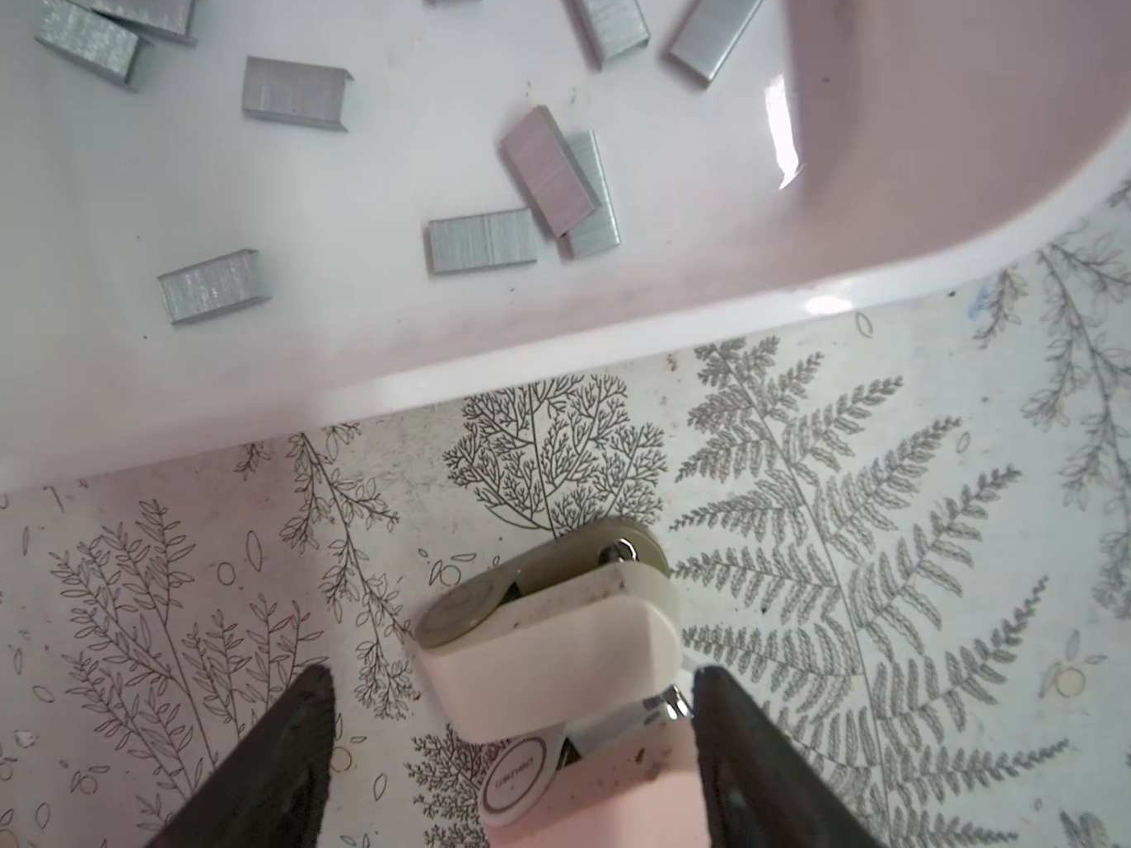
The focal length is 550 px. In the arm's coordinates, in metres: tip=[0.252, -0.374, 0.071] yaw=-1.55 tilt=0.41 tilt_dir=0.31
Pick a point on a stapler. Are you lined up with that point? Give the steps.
Stapler: at (549, 640)
Where the gripper would land: (531, 607)
Gap right in the picture ≈ 0.005 m
Gap up in the picture ≈ -0.005 m
Picture right, in the arm's axes = (cos(yaw), sin(yaw)) = (cos(-1.55), sin(-1.55)) = (0.021, -1.000)
Picture up, in the arm's axes = (-sin(yaw), cos(yaw)) = (1.000, 0.021)
Move = gap right × picture right + gap up × picture up = 0.005 × (0.021, -1.000) + (-0.005) × (1.000, 0.021) = (-0.005, -0.005) m
New position = tip + move = (0.252, -0.374) + (-0.005, -0.005) = (0.247, -0.379) m
Distance to move = √((-0.005)² + (-0.005)²) = 0.007 m
Lined up (within 0.02 m)? 0.007 < 0.02, so yes
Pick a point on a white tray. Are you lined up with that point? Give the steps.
White tray: at (972, 50)
Where the gripper would land: (531, 607)
Gap right in the picture ≈ 0.085 m
Gap up in the picture ≈ 0.108 m
Picture right, in the arm's axes = (cos(yaw), sin(yaw)) = (cos(-1.55), sin(-1.55)) = (0.021, -1.000)
Picture up, in the arm's axes = (-sin(yaw), cos(yaw)) = (1.000, 0.021)
Move = gap right × picture right + gap up × picture up = 0.085 × (0.021, -1.000) + 0.108 × (1.000, 0.021) = (0.110, -0.083) m
New position = tip + move = (0.252, -0.374) + (0.110, -0.083) = (0.362, -0.457) m
Distance to move = √(0.110² + (-0.083)²) = 0.138 m
Lined up (within 0.02 m)? 0.138 ≥ 0.02, so no
